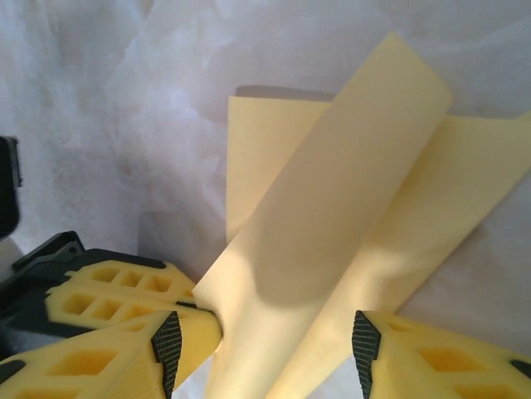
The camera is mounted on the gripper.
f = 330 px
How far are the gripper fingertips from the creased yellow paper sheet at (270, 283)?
13 mm
